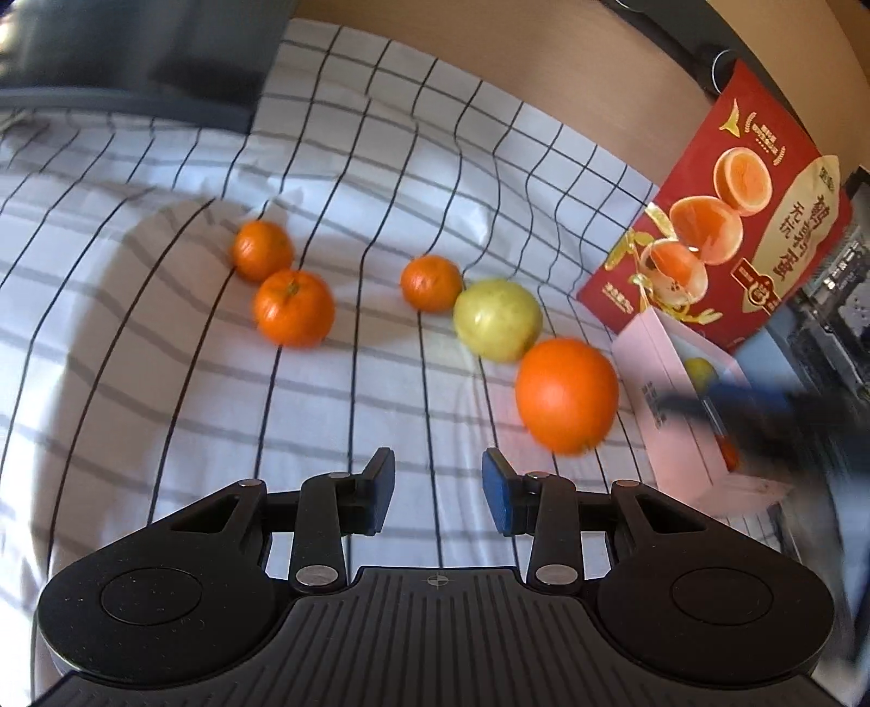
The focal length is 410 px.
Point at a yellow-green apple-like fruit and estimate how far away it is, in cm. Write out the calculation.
Pixel: (498, 317)
Opposite edges: (464, 290), (529, 348)
Apparent span = √((529 - 464)² + (348 - 290)²) = 87 px
Actual span ≈ 6.0 cm
Distance from the camera = focal length × actual span / apparent span = 410 × 6.0 / 87 = 28.3 cm
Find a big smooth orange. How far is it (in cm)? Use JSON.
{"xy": [565, 393], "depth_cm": 23.6}
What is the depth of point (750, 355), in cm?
45.7
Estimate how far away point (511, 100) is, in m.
0.330
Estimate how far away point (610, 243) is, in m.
0.452
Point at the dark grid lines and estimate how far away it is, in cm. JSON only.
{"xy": [399, 179], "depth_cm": 32.2}
